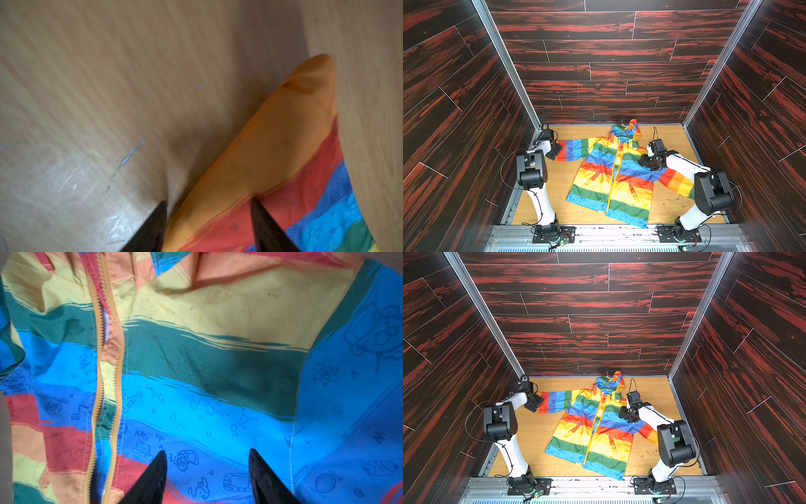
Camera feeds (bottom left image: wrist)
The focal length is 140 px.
### How much left-right adjustment before the fingers are lined up with the yellow zipper at (100, 383) in cm?
13.4 cm left to line up with the yellow zipper at (100, 383).

### Tool tip moves 5 cm along its heading. Still short of the yellow zipper at (100, 383) afterwards? True or false?
True

